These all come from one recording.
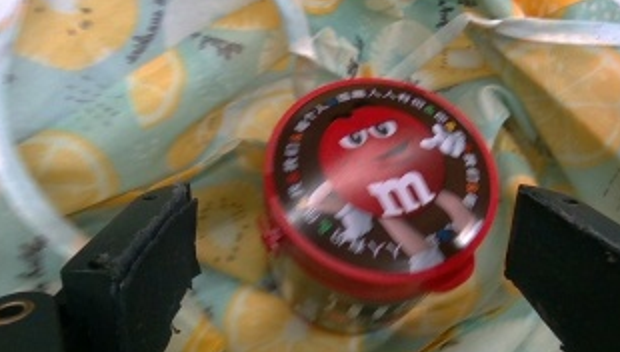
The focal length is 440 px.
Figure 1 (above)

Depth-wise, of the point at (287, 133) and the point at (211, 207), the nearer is the point at (287, 133).
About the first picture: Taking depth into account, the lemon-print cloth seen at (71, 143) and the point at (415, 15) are five inches apart.
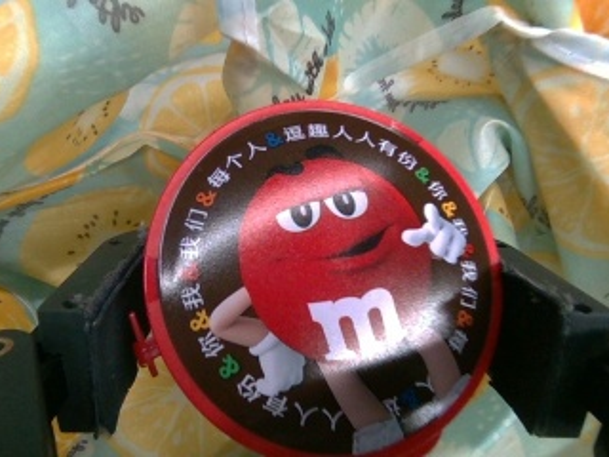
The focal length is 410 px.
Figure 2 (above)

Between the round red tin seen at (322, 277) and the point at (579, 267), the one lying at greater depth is the point at (579, 267).
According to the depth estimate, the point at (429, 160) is three inches from the camera.
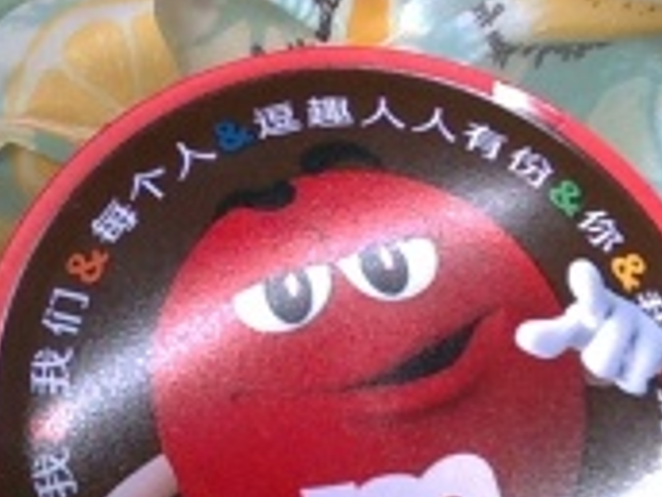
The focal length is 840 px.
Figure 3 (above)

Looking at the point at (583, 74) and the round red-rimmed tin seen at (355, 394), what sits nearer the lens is the round red-rimmed tin seen at (355, 394).
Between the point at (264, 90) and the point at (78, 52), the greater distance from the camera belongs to the point at (78, 52).
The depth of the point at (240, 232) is three inches.
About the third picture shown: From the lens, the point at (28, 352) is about three inches away.
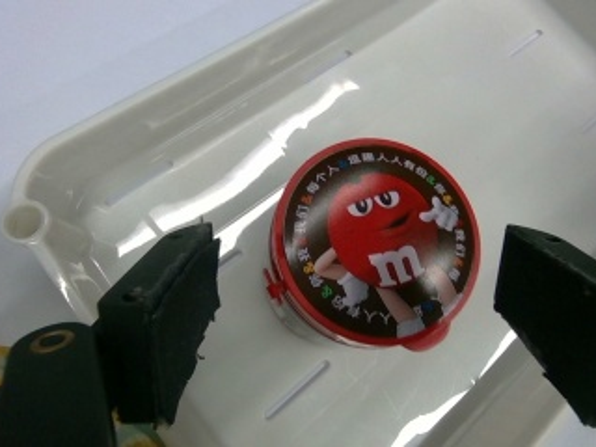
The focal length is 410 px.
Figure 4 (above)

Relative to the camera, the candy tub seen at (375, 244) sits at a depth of five inches.
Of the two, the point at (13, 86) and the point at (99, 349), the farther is the point at (13, 86).
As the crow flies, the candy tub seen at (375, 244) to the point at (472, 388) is four inches.
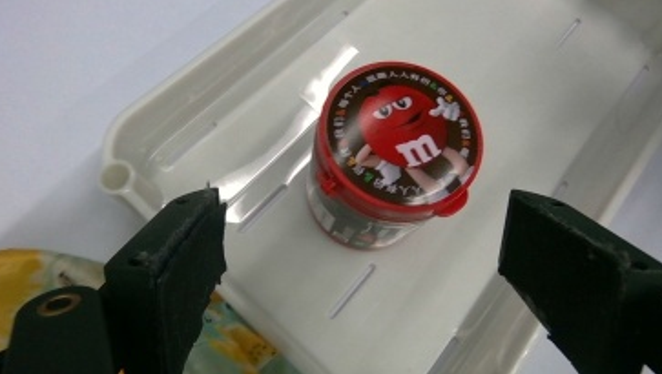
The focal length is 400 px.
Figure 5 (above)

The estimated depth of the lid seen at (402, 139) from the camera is six inches.
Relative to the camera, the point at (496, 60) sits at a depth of ten inches.
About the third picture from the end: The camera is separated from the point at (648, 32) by six inches.
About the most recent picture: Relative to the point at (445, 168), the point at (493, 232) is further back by three inches.
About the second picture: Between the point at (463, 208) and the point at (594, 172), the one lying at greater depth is the point at (594, 172).
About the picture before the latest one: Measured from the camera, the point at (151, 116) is seven inches away.
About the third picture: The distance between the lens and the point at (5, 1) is four inches.
